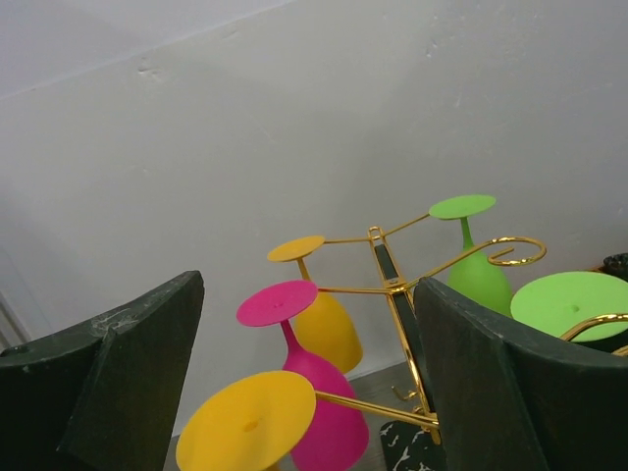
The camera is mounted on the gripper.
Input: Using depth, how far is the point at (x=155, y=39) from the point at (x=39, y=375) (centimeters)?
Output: 56.7
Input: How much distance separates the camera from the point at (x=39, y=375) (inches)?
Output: 2.4
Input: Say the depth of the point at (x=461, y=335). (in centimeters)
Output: 10.3
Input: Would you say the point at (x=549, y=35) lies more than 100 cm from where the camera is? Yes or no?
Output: no
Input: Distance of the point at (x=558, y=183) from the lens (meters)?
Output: 0.615
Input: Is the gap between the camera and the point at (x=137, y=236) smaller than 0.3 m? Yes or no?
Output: no
